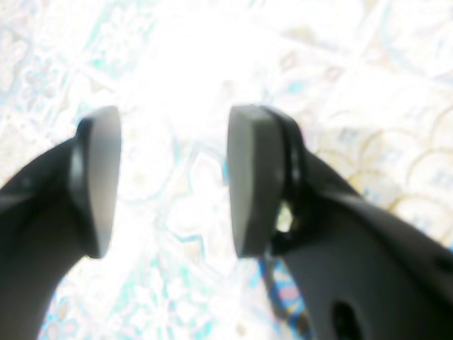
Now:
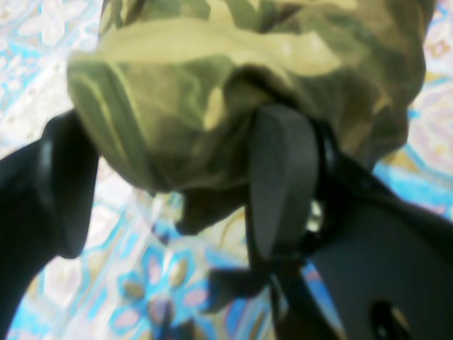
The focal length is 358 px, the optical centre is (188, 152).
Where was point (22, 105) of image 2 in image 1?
[148, 64]
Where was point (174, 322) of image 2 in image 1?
hidden
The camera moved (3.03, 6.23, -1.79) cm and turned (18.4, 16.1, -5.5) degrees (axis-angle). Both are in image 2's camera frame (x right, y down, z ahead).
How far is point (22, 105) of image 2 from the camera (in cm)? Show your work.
Match in image 1: (148, 64)
Lens distortion: small
Without the rotation = (148, 64) rotated by (-18.4, -16.1, 5.5) degrees = (46, 171)
Parallax in y = 171 - 105 = 66 px
Pixels from centre = 171 - 152 = 19 px
Depth = (focal length * move down - pixels from centre * move ahead) / parallax = (358 * 6.23 - 19 * (-1.79)) / 66 = (2230.34 - (-34.01)) / 66 = 2264.35 / 66 = 34.3 cm
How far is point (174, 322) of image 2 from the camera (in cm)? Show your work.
Match in image 1: hidden, so can't triangulate
Depth: about 20.5 cm
